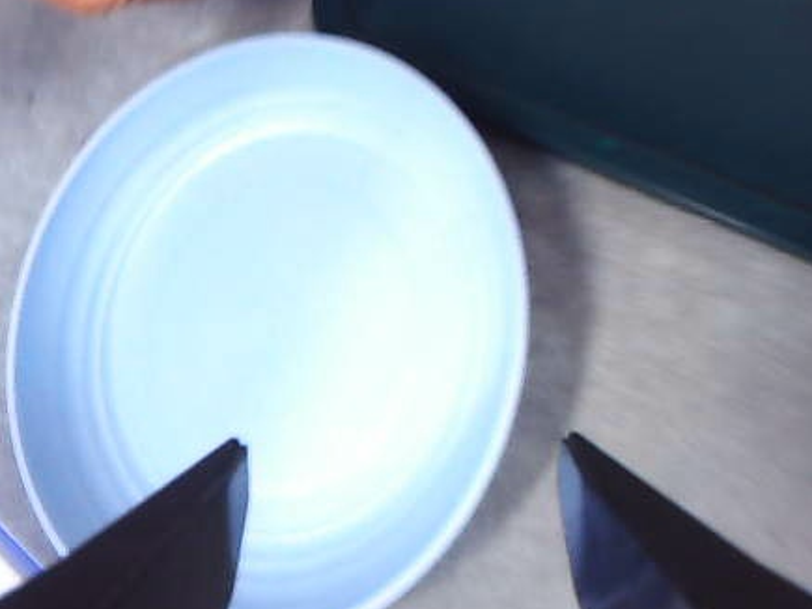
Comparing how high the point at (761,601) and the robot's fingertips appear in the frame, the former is lower.
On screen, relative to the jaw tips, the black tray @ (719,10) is higher.
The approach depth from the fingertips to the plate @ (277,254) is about 0.179 m.
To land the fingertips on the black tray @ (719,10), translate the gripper 0.094 m to the right, 0.051 m up and 0.157 m forward.
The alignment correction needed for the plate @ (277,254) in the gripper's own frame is 0.045 m to the left and 0.036 m down.
